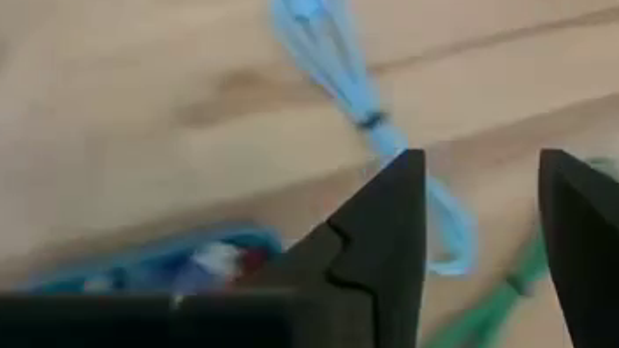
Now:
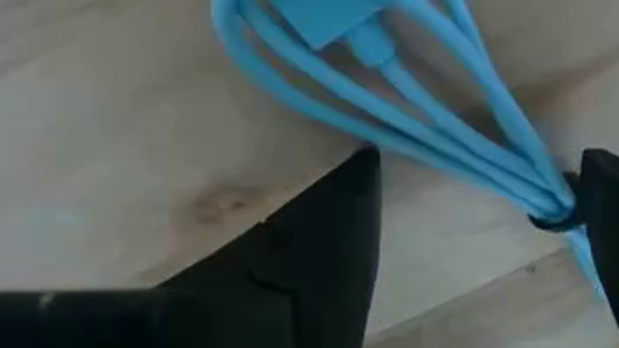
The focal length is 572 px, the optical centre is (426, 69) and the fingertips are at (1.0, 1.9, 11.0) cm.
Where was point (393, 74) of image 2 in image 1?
[321, 39]
